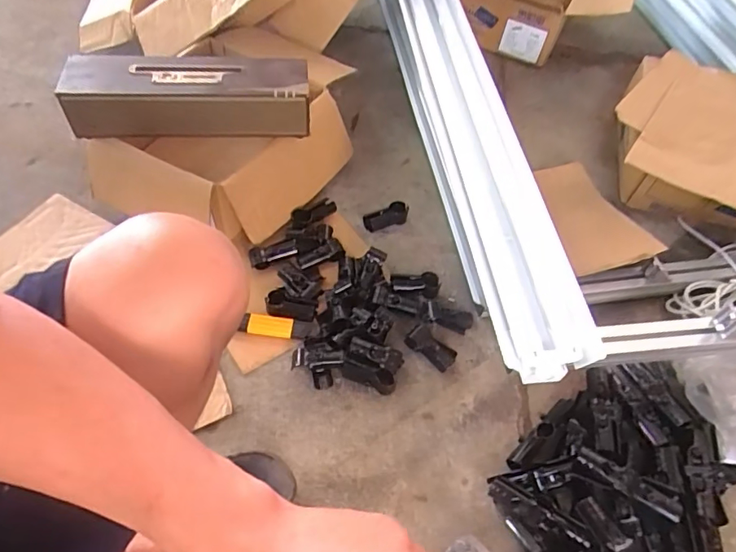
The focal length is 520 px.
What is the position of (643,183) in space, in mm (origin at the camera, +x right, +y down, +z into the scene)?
(551, -185, 1039)

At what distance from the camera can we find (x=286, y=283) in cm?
86.6

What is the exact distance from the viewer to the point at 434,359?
80.7 cm

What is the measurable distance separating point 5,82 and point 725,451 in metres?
1.58

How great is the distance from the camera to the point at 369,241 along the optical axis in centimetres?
95.3

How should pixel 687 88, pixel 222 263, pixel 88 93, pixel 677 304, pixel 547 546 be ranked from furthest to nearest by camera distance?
pixel 687 88
pixel 677 304
pixel 88 93
pixel 547 546
pixel 222 263

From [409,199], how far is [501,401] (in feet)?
1.38

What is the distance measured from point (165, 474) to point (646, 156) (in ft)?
3.39

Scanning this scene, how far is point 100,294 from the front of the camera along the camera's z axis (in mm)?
363

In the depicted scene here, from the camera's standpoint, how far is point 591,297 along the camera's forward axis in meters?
0.89

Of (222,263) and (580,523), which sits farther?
(580,523)

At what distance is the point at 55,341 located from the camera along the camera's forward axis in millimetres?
309

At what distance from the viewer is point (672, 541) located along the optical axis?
65.3cm

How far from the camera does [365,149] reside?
110.8 cm

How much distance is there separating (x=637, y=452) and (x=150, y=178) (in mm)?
882

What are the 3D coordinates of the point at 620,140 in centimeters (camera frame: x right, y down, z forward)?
(56.6, -30.4, 116.5)

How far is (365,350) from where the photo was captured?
0.78 m

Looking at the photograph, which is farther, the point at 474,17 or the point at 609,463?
the point at 474,17

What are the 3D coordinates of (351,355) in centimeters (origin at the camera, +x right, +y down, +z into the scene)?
(-2.5, 11.9, 78.0)

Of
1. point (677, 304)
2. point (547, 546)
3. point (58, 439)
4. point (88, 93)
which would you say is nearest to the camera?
point (58, 439)

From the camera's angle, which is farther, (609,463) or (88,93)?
(88,93)

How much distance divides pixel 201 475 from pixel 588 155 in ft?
3.81

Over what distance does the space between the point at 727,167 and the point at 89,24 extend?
1466 millimetres
